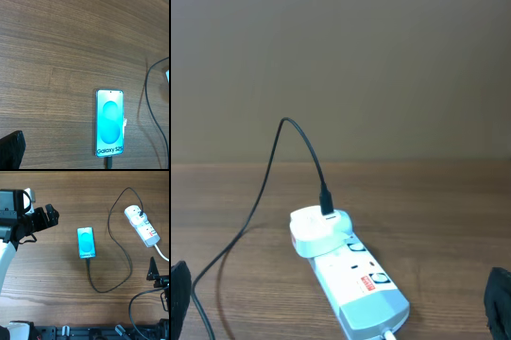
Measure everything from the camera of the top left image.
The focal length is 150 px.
you're the gripper. is the phone near (109, 123) less than 200 mm from your fingertips? Yes or no?
no
